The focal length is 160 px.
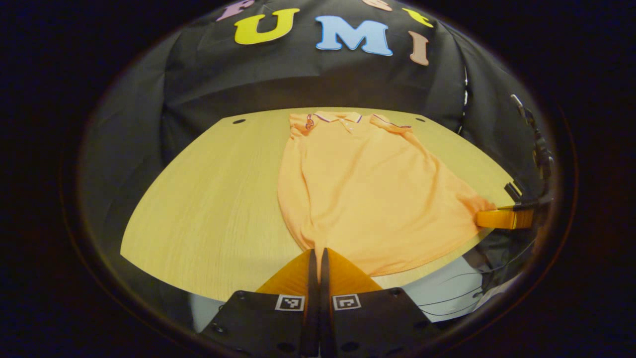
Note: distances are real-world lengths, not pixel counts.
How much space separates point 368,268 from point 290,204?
134mm

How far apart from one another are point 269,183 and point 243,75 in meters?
0.717

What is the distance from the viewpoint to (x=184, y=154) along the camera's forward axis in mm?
346

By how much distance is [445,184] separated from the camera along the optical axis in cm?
23.8

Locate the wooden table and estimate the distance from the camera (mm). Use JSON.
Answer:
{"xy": [208, 198], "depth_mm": 216}

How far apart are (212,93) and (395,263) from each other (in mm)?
992

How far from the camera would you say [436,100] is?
65.3 cm

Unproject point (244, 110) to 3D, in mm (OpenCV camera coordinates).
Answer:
(-380, -422, 676)

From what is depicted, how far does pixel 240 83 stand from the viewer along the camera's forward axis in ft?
1.841

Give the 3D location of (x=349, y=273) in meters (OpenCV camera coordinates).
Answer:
(0.022, 0.075, 0.097)

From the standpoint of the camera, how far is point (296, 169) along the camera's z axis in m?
0.279

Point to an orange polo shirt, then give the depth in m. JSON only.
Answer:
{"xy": [367, 189], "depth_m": 0.239}

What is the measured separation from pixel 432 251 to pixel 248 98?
2.952 feet

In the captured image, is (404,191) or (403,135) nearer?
(404,191)

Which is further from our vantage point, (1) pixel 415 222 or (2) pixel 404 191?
(2) pixel 404 191

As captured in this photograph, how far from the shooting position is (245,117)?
62.9 centimetres

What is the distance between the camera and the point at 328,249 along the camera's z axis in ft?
0.451

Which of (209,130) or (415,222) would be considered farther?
(209,130)

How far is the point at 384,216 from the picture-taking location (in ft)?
0.649
